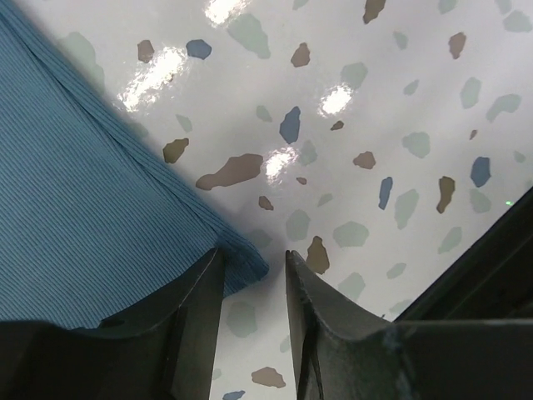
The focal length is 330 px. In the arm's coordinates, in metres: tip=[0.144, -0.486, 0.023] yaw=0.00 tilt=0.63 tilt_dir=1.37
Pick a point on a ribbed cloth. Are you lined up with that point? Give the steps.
Ribbed cloth: pixel (102, 225)
Going straight down, the gripper lands at: (252, 251)
Gap right in the picture: about -0.066 m
Gap up in the picture: about 0.014 m
Picture right, in the arm's axes = (cos(yaw), sin(yaw)) = (cos(0.00), sin(0.00)) = (1.000, 0.000)
Picture up, in the arm's axes = (-sin(yaw), cos(yaw)) = (0.000, 1.000)
Move = gap right * picture right + gap up * picture up = -0.066 * (1.000, 0.000) + 0.014 * (0.000, 1.000) = (-0.066, 0.014) m
New position = tip + move = (0.144, -0.486) + (-0.066, 0.014) = (0.078, -0.472) m
Distance to move = sqrt((-0.066)^2 + 0.014^2) = 0.067 m
Lined up (within 0.02 m)? 0.067 >= 0.02, so no
